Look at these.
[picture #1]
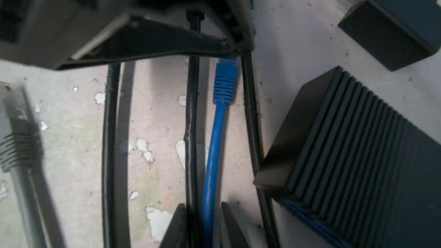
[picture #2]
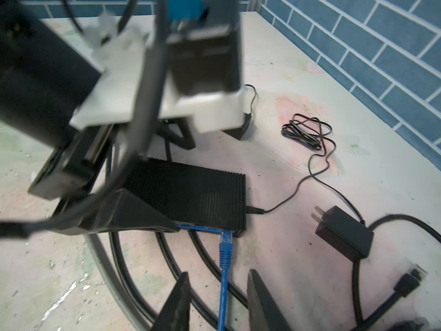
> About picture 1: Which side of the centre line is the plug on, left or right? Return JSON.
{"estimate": "right"}
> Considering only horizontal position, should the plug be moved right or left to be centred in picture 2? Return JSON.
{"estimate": "left"}
